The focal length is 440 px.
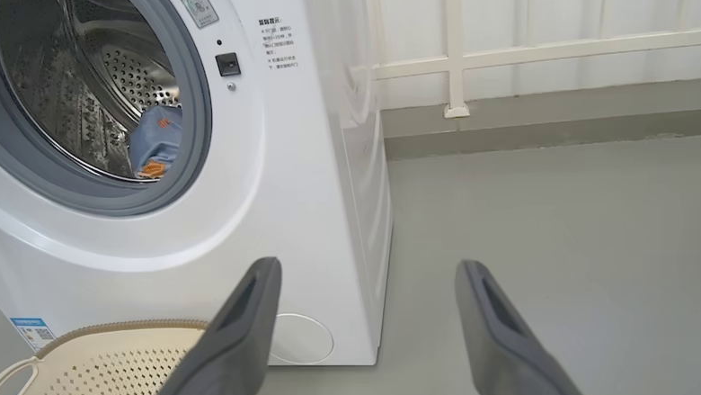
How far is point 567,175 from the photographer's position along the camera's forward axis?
1.027m

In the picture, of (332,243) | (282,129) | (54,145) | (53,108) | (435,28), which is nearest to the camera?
(282,129)

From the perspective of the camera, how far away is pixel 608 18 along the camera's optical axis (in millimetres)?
1119

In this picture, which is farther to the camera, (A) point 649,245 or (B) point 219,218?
(A) point 649,245

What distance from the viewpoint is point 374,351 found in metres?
0.625

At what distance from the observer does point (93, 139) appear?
70.7cm

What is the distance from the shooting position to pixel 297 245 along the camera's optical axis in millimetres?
534

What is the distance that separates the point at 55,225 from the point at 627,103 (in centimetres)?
130.1

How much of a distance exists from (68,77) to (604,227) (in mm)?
1021

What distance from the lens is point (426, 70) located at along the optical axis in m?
1.195

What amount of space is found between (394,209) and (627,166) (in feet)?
1.810

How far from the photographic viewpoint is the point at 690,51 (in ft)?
3.936

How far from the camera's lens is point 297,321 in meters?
0.601

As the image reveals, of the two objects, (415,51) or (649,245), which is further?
(415,51)

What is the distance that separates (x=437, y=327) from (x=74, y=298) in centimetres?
55.0

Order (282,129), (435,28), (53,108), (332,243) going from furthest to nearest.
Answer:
(435,28) → (53,108) → (332,243) → (282,129)

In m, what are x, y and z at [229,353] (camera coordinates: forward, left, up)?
(0.078, 0.021, -0.028)

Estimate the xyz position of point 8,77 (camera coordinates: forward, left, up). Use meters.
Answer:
(0.579, 0.457, 0.160)

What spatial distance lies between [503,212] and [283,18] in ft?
2.266

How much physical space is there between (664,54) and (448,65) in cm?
62.7

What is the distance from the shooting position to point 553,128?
1.139 m

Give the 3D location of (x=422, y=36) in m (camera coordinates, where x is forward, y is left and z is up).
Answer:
(1.202, -0.200, 0.440)
